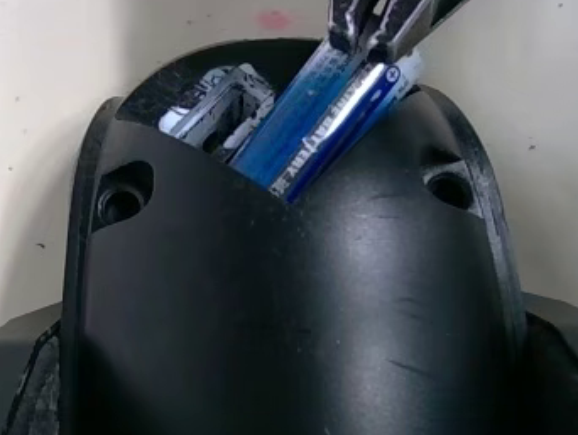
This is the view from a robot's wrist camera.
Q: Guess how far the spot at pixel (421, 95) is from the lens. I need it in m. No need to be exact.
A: 0.09 metres or so.
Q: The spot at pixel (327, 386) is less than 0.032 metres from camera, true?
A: No
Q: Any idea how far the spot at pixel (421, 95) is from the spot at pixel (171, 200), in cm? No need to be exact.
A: Somewhere around 4 centimetres.
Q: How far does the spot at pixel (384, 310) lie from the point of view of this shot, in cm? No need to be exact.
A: The spot at pixel (384, 310) sits about 8 centimetres away.
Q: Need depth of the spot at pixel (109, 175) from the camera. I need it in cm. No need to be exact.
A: Estimated at 9 centimetres.
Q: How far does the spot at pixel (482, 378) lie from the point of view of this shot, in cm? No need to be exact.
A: Depth: 8 centimetres.
